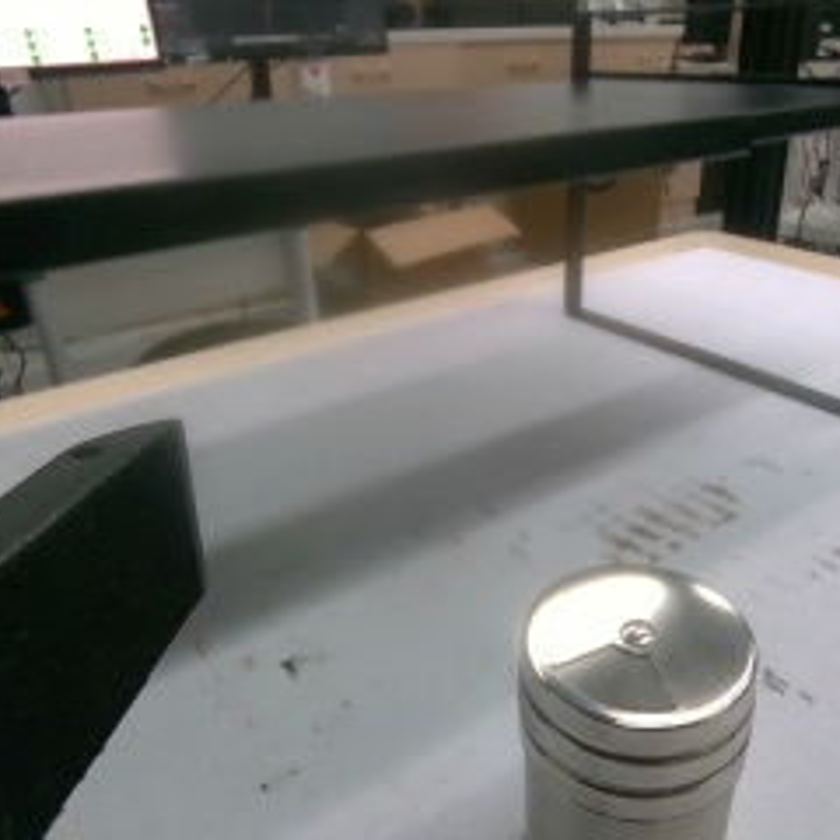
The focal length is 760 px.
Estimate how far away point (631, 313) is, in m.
0.51
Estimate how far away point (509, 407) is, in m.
0.39
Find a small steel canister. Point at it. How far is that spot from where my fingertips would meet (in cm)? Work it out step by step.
Where the fingertips would meet: at (555, 471), depth: about 11.4 cm
Small steel canister: at (635, 645), depth: about 12.9 cm
Forward = object depth - fingertip depth = 12.9 - 11.4 = 1.5 cm
Right of the fingertips: about 1.5 cm
Down from the fingertips: about 3.1 cm
Straight-line distance = sqrt(forward^2 + right^2 + down^2) = sqrt(1.5^2 + 1.5^2 + 3.1^2) = 3.8 cm
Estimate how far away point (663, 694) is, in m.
0.12
